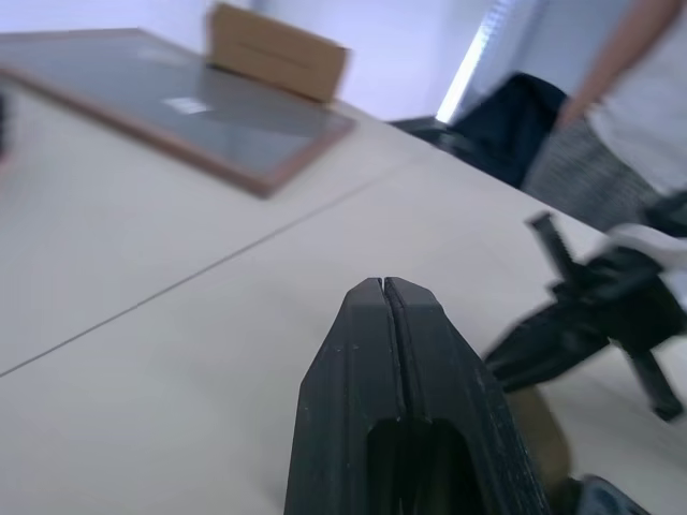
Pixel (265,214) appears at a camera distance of 38.2 cm.
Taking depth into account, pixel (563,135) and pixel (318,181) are 65.6 cm apart.
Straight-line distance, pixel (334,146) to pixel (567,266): 38.8 cm.
